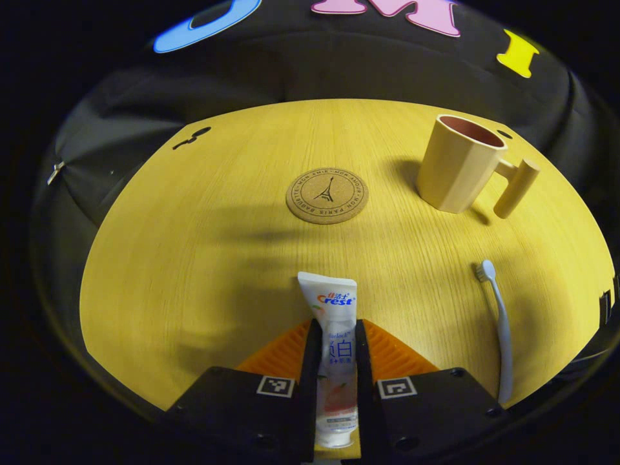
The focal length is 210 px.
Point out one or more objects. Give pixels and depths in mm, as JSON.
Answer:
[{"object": "toothpaste", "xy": [335, 336], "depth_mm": 115}]

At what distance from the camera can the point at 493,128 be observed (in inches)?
13.78

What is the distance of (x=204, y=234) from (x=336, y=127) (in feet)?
0.985

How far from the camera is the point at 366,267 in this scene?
17.4 cm

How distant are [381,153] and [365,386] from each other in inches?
12.11

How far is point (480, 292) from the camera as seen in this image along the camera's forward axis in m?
0.140

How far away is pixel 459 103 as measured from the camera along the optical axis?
0.369m

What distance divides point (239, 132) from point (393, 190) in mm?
345

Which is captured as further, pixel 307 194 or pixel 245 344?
pixel 307 194

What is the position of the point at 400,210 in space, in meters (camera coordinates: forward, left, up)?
(0.208, -0.097, 0.028)

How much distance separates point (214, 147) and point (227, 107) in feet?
0.850

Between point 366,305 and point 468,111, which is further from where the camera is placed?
point 468,111

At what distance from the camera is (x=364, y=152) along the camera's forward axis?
27.6 cm

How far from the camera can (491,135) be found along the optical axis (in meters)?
0.132

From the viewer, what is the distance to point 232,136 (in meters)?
0.364

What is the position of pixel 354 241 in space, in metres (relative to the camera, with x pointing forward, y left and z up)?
(0.191, -0.042, -0.009)

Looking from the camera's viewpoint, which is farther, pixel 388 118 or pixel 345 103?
pixel 345 103

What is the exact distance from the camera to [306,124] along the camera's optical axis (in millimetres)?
354
